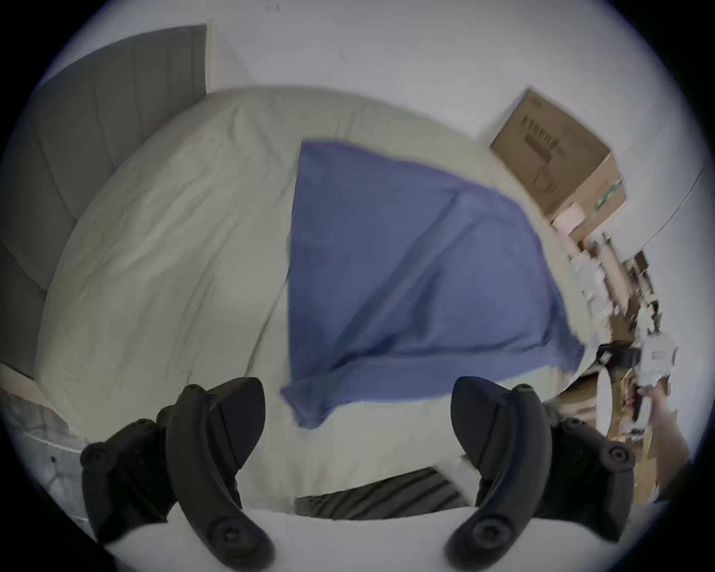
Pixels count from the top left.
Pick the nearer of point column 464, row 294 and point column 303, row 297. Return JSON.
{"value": "point column 303, row 297"}

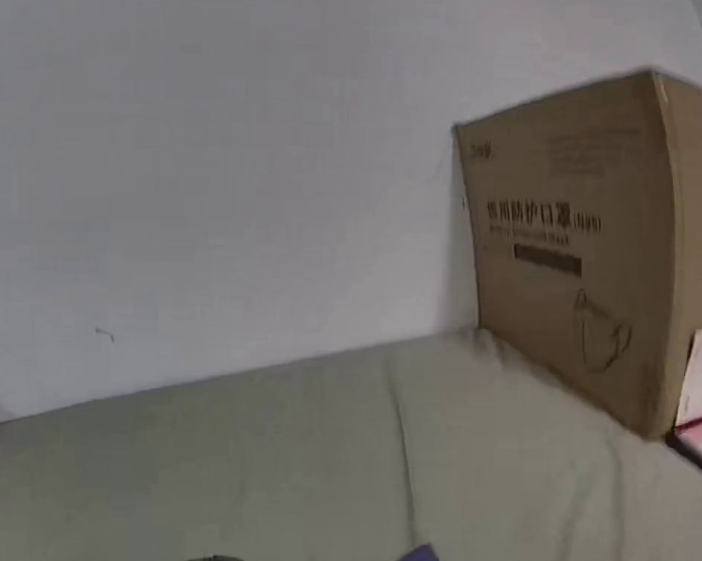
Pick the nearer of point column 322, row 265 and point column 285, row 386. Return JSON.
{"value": "point column 285, row 386"}

